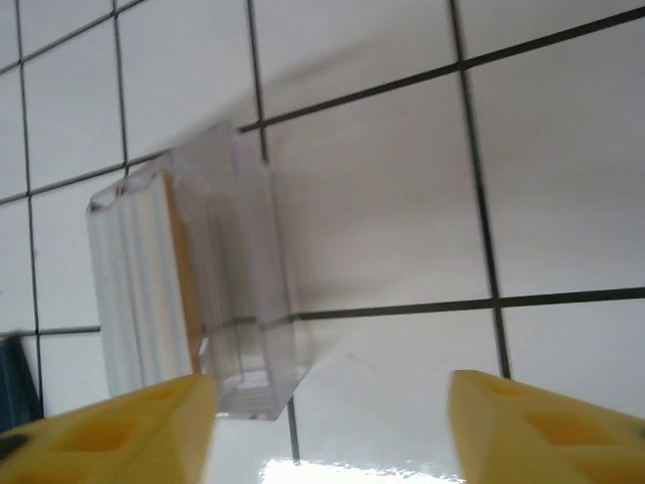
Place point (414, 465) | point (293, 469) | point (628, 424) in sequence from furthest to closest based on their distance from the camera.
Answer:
point (293, 469), point (414, 465), point (628, 424)

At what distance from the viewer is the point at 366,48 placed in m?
0.183

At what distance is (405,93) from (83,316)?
0.787 feet

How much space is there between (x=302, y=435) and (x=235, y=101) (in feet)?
0.573

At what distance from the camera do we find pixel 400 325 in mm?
175

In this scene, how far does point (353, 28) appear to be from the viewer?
0.186 m

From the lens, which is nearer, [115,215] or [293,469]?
[115,215]

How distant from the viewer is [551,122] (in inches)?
5.99

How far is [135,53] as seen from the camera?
24.4 cm

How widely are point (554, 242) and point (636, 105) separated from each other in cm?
5.5

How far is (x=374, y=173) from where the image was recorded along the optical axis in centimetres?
18.1

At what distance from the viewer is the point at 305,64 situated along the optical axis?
0.642ft

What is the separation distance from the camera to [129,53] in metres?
0.246

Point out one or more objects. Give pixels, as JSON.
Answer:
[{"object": "navy case", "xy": [14, 375]}, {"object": "clear slotted rack", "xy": [242, 303]}]

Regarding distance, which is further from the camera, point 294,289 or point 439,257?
point 294,289

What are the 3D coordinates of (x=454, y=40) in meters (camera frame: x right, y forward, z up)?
(0.056, 0.167, 0.087)

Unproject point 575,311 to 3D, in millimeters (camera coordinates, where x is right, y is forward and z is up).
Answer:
(95, 148, -24)

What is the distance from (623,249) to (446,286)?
6.4 centimetres
